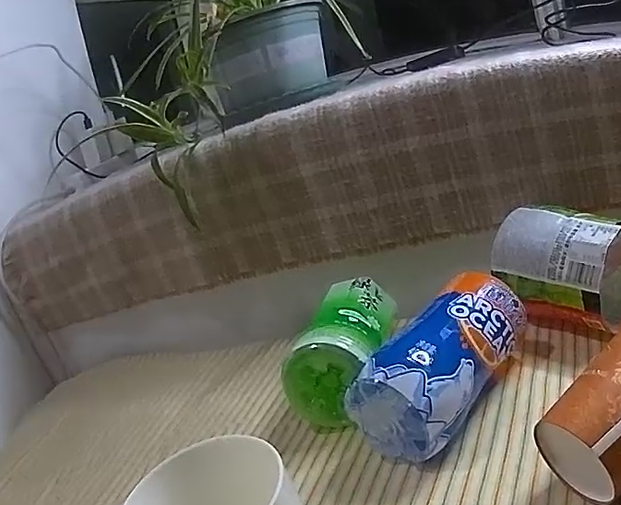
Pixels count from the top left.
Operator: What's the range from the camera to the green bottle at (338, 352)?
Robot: 35.3 cm
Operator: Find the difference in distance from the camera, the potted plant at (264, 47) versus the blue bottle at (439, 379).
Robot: 30.0 cm
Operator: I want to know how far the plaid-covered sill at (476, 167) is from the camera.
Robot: 43.8 cm
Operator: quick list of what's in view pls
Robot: potted plant, plaid cloth, two plastic bottles, labelled container, brown cylinder, white cup, cables
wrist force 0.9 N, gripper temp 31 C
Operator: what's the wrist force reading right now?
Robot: The wrist force reads 0.9 N.
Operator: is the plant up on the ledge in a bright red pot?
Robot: No, the pot is a dull grey-green.
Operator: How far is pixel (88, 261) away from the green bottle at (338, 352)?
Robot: 38.5 cm
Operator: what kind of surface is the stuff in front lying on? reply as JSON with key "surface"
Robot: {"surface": "striped cloth"}
